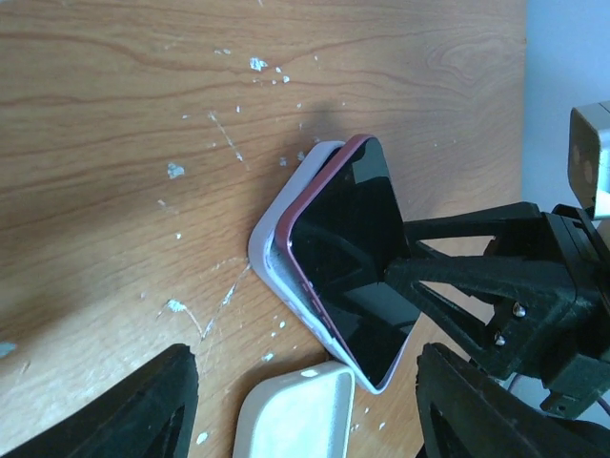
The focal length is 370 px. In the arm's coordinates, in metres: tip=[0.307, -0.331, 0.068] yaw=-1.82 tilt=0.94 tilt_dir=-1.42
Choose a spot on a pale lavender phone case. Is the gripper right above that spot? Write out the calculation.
Pale lavender phone case: at (272, 243)
Where the gripper would land: (181, 319)
Gap right in the picture ≈ 0.033 m
Gap up in the picture ≈ 0.023 m
Picture right, in the arm's axes = (cos(yaw), sin(yaw)) = (cos(-1.82), sin(-1.82)) = (-0.247, -0.969)
Picture up, in the arm's axes = (-sin(yaw), cos(yaw)) = (0.969, -0.247)
Move = gap right * picture right + gap up * picture up = 0.033 * (-0.247, -0.969) + 0.023 * (0.969, -0.247) = (0.014, -0.038) m
New position = tip + move = (0.307, -0.331) + (0.014, -0.038) = (0.321, -0.369) m
Length of the move = sqrt(0.014^2 + (-0.038)^2) = 0.040 m
Lined up (within 0.02 m)? 0.040 >= 0.02, so no
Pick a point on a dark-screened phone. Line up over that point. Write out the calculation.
Dark-screened phone: at (353, 248)
Where the gripper would land: (181, 319)
Gap right in the picture ≈ 0.077 m
Gap up in the picture ≈ 0.017 m
Picture right, in the arm's axes = (cos(yaw), sin(yaw)) = (cos(-1.82), sin(-1.82)) = (-0.247, -0.969)
Picture up, in the arm's axes = (-sin(yaw), cos(yaw)) = (0.969, -0.247)
Move = gap right * picture right + gap up * picture up = 0.077 * (-0.247, -0.969) + 0.017 * (0.969, -0.247) = (-0.003, -0.079) m
New position = tip + move = (0.307, -0.331) + (-0.003, -0.079) = (0.304, -0.410) m
Length of the move = sqrt((-0.003)^2 + (-0.079)^2) = 0.079 m
Already lined up (within 0.02 m)? 0.079 >= 0.02, so no
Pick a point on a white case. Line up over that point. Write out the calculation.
White case: at (295, 415)
Where the gripper would land: (181, 319)
Gap right in the picture ≈ 0.057 m
Gap up in the picture ≈ -0.064 m
Picture right, in the arm's axes = (cos(yaw), sin(yaw)) = (cos(-1.82), sin(-1.82)) = (-0.247, -0.969)
Picture up, in the arm's axes = (-sin(yaw), cos(yaw)) = (0.969, -0.247)
Move = gap right * picture right + gap up * picture up = 0.057 * (-0.247, -0.969) + (-0.064) * (0.969, -0.247) = (-0.076, -0.039) m
New position = tip + move = (0.307, -0.331) + (-0.076, -0.039) = (0.231, -0.370) m
Length of the move = sqrt((-0.076)^2 + (-0.039)^2) = 0.085 m
Already lined up (within 0.02 m)? 0.085 >= 0.02, so no
